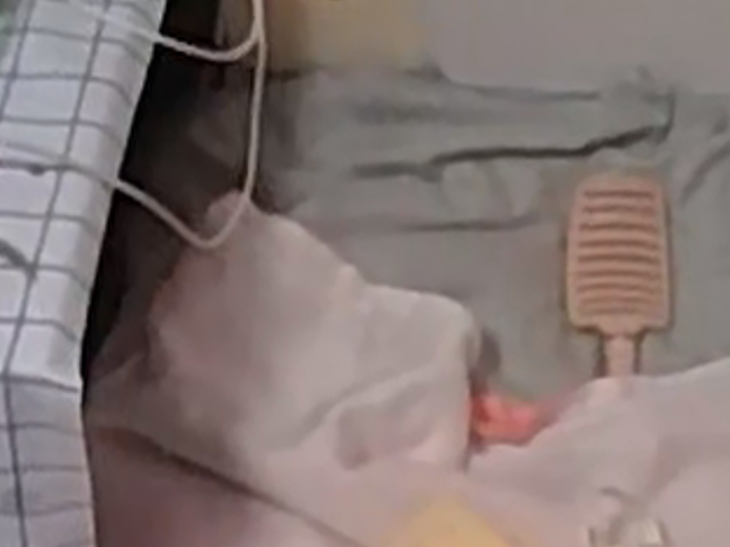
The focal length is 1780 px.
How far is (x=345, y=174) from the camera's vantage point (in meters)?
1.209

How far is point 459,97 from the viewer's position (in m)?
1.250

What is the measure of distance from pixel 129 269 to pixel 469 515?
0.898 feet

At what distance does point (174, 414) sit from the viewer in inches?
41.93

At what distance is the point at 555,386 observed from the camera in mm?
1154

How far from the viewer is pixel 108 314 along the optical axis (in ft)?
3.791

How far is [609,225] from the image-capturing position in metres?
1.202

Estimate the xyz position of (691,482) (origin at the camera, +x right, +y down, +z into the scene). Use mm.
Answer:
(200, 129, 1090)

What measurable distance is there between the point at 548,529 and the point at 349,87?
37.6 centimetres

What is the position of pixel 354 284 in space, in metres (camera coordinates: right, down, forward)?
(-0.007, 0.007, 1.158)

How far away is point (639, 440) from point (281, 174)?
29.4 cm

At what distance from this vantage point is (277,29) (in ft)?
4.050

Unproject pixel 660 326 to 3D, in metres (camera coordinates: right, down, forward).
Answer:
(0.195, 0.035, 1.169)

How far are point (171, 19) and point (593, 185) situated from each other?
33.1 cm

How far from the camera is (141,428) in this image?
1068mm

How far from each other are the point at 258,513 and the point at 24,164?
0.266 metres

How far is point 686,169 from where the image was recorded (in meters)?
1.220
